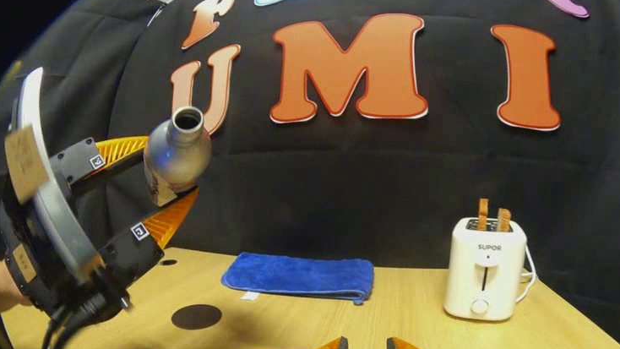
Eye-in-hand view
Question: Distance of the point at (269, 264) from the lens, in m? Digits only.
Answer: 0.63

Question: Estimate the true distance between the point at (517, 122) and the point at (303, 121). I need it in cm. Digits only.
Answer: 48

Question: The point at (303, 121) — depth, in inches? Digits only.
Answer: 25

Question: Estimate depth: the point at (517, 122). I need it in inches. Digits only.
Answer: 17

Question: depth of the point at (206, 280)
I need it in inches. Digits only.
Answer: 23

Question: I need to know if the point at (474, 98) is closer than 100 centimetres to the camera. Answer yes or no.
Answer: Yes

